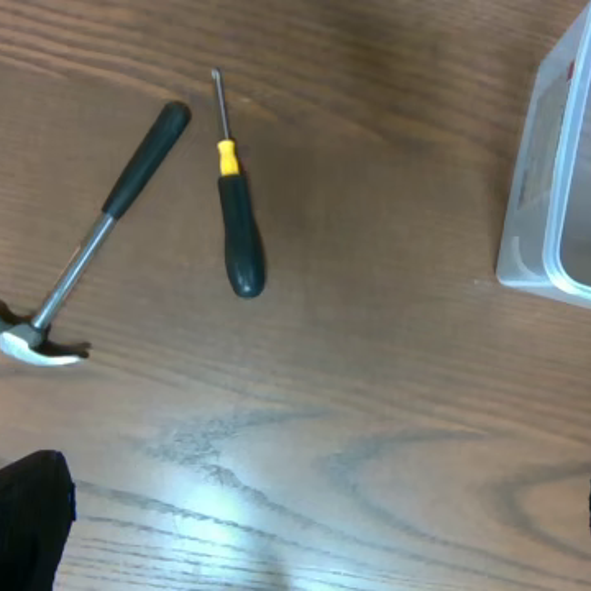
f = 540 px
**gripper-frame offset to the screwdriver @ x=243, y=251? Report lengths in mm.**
The hand-frame displacement from the fingertips to the screwdriver @ x=243, y=251 is 55 mm to the left, 48 mm down and 236 mm forward.

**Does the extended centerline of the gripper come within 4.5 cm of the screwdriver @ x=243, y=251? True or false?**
False

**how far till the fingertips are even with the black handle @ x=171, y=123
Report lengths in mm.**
Ignoring sideways offset, the black handle @ x=171, y=123 is ahead of the fingertips along the approach axis by 278 mm.

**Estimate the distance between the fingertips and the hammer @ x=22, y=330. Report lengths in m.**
From the fingertips, the distance to the hammer @ x=22, y=330 comes to 0.29 m.

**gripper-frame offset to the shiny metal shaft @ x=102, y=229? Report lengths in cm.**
Measured from the fingertips in the gripper's own frame, the shiny metal shaft @ x=102, y=229 lies 14 cm to the left, 4 cm down and 24 cm forward.

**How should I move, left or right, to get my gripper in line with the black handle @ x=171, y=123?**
The side of the gripper that the black handle @ x=171, y=123 is on is the left.

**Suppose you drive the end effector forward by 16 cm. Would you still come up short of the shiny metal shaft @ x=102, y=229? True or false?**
True

